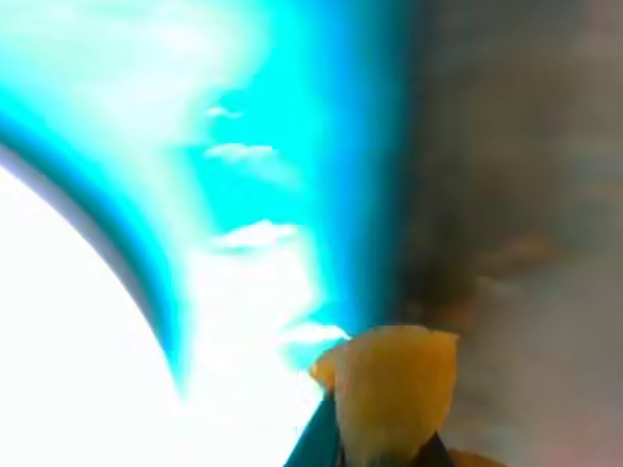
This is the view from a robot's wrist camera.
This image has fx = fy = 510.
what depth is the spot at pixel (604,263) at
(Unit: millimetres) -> 140
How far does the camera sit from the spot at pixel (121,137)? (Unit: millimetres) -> 131
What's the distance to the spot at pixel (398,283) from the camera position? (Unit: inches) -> 5.7
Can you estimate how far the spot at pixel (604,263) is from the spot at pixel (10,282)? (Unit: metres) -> 0.170
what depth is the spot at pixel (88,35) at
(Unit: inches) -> 4.7
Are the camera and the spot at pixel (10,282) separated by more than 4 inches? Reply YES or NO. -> YES
